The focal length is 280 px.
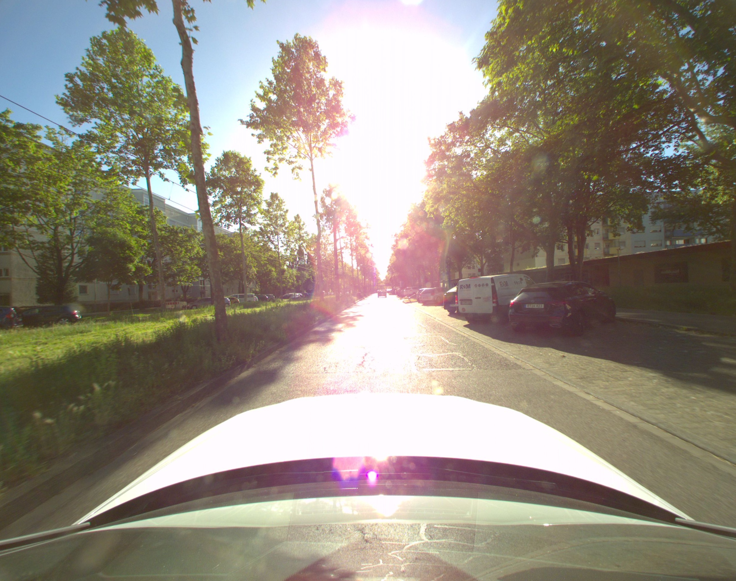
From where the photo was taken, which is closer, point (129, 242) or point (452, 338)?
point (452, 338)

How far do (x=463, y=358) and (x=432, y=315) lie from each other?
9542 millimetres

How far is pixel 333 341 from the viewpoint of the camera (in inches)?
326

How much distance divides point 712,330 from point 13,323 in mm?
32046

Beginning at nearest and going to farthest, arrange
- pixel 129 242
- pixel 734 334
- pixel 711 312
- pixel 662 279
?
1. pixel 734 334
2. pixel 711 312
3. pixel 129 242
4. pixel 662 279

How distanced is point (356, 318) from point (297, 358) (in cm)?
856

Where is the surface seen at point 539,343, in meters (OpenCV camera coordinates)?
(4.14, 1.34, 6.86)

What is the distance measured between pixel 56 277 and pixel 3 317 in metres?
19.6

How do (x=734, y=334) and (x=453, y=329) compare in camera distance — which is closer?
(x=734, y=334)

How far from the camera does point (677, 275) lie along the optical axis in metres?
27.3

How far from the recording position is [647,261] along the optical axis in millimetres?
30215

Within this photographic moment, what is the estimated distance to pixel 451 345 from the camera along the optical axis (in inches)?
289

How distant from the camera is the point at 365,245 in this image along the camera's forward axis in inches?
2160

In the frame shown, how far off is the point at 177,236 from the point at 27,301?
54.5ft

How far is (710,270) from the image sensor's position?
2462 centimetres

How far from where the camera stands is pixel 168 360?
219 inches

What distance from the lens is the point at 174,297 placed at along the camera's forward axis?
5736 cm

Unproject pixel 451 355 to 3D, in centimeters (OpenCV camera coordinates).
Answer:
(177, 150, 625)

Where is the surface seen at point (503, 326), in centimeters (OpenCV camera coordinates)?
(459, 133, 969)

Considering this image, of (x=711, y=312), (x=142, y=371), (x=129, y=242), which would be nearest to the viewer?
(x=142, y=371)

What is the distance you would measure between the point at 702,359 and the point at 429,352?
15.7 feet

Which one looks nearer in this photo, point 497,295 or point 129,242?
point 497,295

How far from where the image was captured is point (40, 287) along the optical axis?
1204 inches
